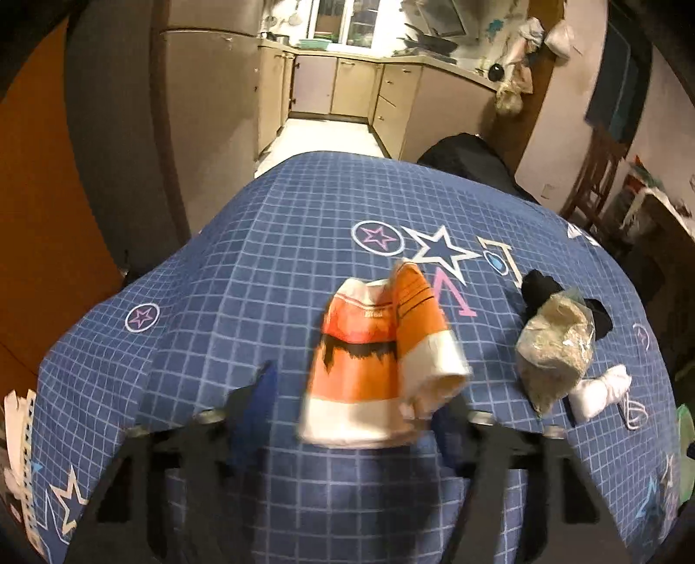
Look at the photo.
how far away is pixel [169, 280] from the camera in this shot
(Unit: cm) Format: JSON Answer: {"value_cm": 26.5}
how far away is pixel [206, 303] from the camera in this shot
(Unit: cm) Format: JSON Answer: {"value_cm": 15.8}
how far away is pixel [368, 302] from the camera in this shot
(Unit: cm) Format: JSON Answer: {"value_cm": 15.6}
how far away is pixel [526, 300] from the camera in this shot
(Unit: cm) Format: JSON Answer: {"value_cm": 17.6}
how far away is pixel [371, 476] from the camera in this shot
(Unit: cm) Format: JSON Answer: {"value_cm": 10.7}
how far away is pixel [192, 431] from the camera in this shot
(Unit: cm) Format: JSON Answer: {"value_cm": 6.5}
